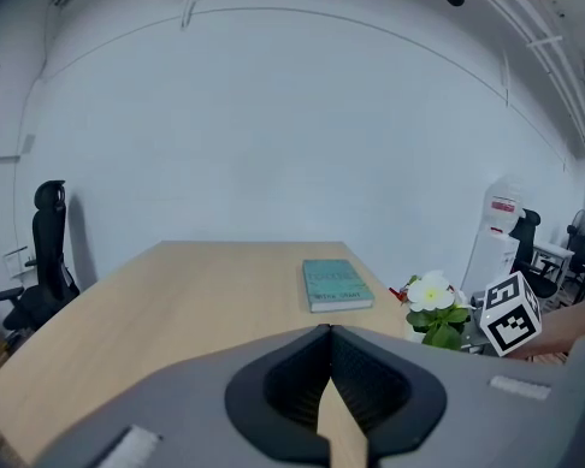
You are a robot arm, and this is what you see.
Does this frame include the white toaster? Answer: No.
From the camera, how far is the plant? Answer in meters. Answer: Approx. 0.192 m.
What distance separates the spot at pixel column 248, row 213 from the camera? Answer in meters. Answer: Approx. 0.946 m.
